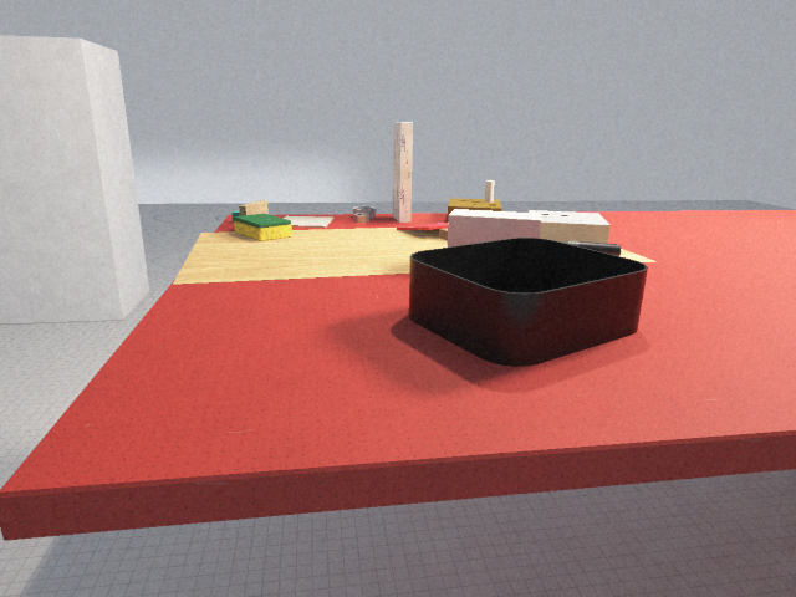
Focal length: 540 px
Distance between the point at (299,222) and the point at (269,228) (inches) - 5.8 in
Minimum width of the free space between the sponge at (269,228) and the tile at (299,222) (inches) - 1.0 in
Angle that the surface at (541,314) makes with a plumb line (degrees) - 0 deg
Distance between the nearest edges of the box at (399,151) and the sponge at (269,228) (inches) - 8.7 in
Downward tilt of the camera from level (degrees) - 18 deg
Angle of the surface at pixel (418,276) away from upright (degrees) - 0 deg
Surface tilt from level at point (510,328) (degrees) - 90 deg
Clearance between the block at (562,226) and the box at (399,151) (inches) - 8.2 in
